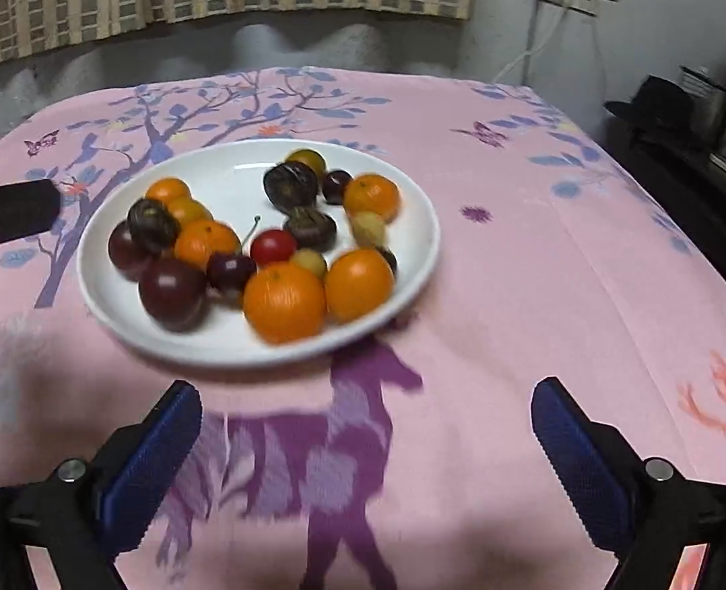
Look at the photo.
true distance point column 231, row 580 to point column 540, row 539: 14.0 centimeters
spatial distance point column 314, row 79 to point column 677, row 395: 60.9 centimeters
greater camera distance (point column 677, row 395, point column 163, row 549): Point column 677, row 395
measured depth of point column 415, row 463: 19.0 centimeters
